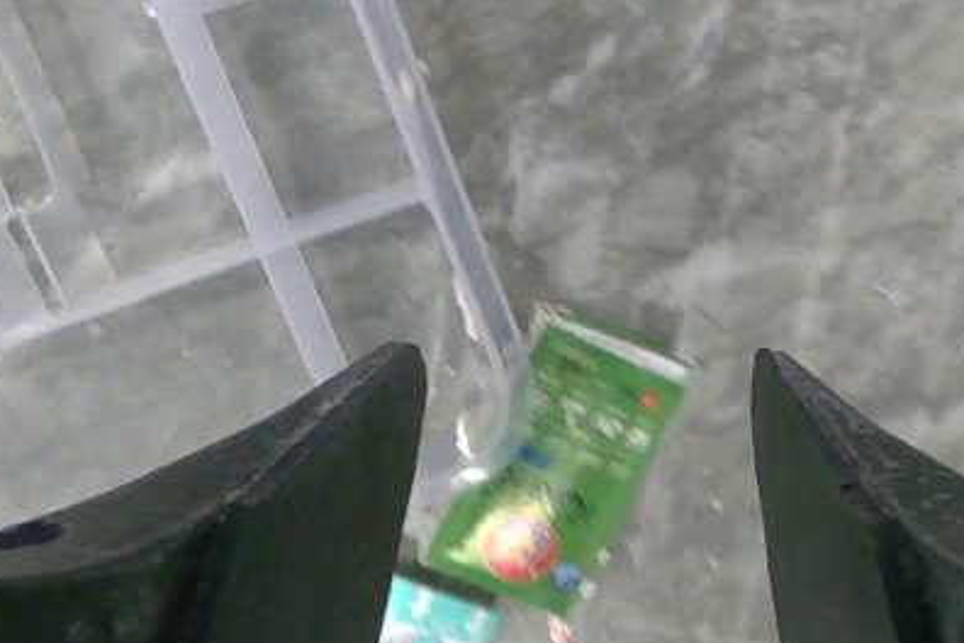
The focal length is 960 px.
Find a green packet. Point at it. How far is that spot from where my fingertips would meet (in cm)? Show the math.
Where the fingertips would meet: pixel (630, 377), depth ≈ 14.9 cm
Green packet: pixel (524, 532), depth ≈ 19.3 cm
Forward = object depth - fingertip depth = 19.3 - 14.9 = 4.4 cm
Right of the fingertips ≈ -2.1 cm
Down from the fingertips ≈ 3.7 cm
Distance = sqrt(forward^2 + right^2 + down^2) = sqrt(4.4^2 + (-2.1)^2 + 3.7^2) = 6.1 cm
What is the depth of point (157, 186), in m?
0.19
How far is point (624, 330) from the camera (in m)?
0.21
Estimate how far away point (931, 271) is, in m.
0.22
